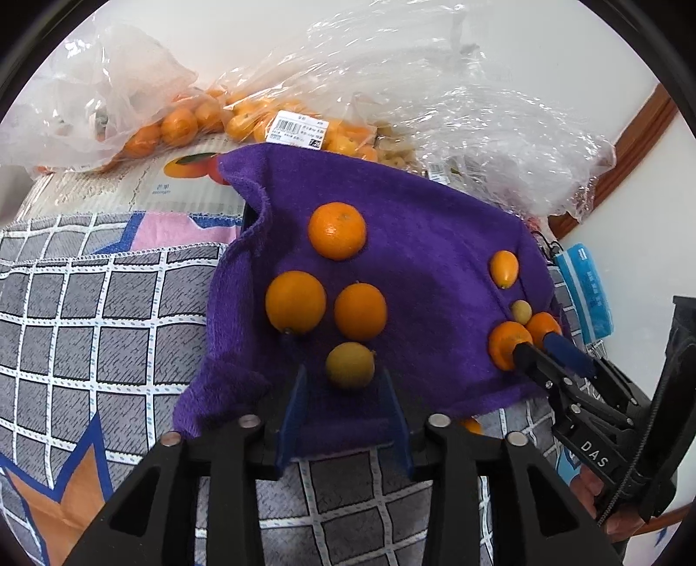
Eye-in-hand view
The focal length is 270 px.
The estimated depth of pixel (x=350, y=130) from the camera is 23.2 cm.
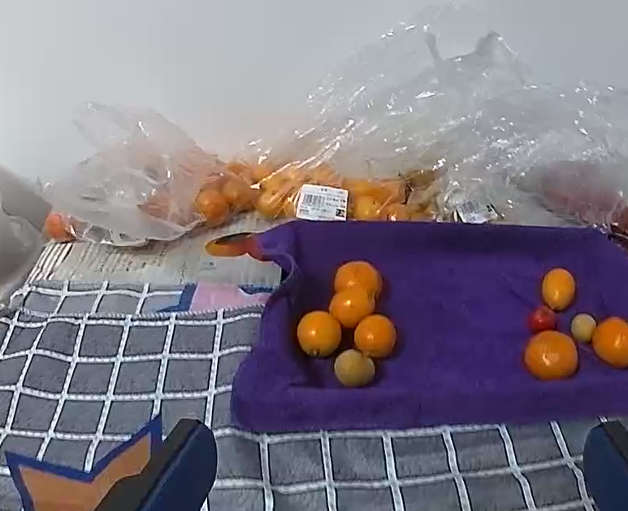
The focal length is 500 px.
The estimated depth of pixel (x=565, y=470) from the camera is 28.8 cm.
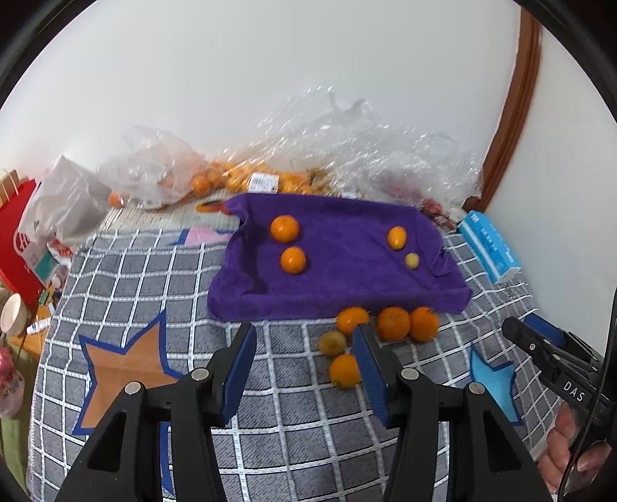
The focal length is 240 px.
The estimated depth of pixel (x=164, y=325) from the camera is 22.6 cm.
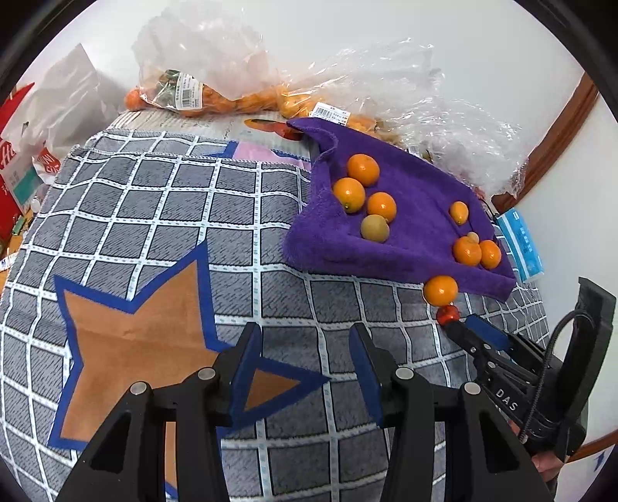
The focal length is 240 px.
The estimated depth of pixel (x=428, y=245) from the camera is 25.6 cm.
